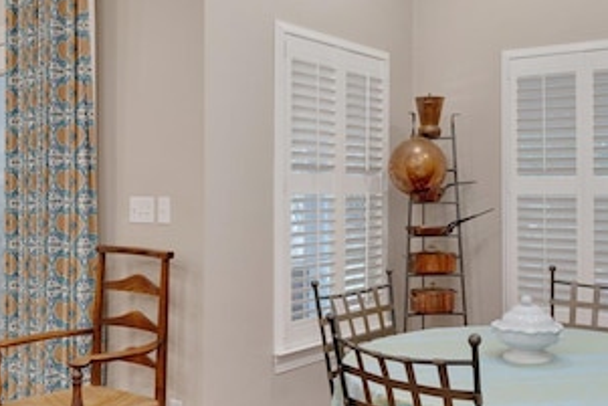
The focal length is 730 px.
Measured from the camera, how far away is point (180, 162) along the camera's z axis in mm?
3350

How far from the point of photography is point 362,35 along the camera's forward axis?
4.17 meters

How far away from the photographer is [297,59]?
12.2ft

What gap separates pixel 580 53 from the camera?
381 centimetres

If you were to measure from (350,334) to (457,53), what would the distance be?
6.44ft

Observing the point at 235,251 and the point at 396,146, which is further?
the point at 396,146

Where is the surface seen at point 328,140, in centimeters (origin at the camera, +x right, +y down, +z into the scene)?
(14, -34, 394)

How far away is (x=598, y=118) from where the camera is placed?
12.3ft

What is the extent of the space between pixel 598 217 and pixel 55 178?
9.06 ft

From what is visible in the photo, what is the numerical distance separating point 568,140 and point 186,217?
2066 mm

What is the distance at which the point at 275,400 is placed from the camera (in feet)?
12.0

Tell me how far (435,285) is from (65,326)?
204cm

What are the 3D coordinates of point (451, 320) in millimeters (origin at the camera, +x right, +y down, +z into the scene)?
(911, 720, 4408)

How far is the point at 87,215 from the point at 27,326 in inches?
27.9

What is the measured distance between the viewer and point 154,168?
11.4 feet

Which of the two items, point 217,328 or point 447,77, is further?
point 447,77

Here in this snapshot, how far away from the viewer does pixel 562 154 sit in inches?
152

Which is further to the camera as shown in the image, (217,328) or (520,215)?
(520,215)

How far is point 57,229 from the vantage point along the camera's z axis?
12.0 ft

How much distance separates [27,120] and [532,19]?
2737 mm

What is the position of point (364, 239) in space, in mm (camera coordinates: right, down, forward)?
(357, 209, 4195)
